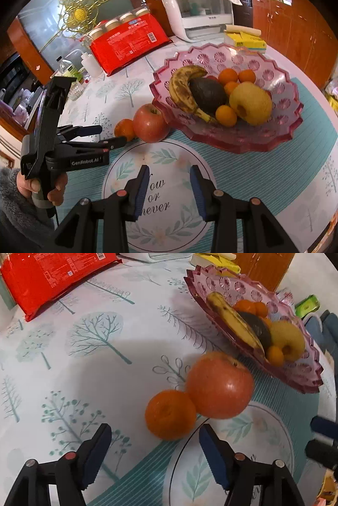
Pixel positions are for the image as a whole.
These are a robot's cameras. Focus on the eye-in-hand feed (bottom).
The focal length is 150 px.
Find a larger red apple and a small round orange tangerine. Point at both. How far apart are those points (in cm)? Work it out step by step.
Larger red apple: pixel (220, 386), depth ≈ 11.3 cm
Small round orange tangerine: pixel (170, 415), depth ≈ 11.7 cm
Gap across the image ≈ 4.7 cm
Depth gap = 11.7 − 11.3 = 0.4 cm
Straight-line distance = √(gap across the image² + depth gap²) = √(4.7² + 0.4²) = 4.7 cm
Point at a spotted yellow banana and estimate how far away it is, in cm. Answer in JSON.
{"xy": [235, 322], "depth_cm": 13.2}
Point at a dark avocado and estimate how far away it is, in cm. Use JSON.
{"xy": [258, 327], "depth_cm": 15.3}
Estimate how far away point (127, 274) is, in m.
0.282
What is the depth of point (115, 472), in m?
0.125
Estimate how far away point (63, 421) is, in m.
0.141
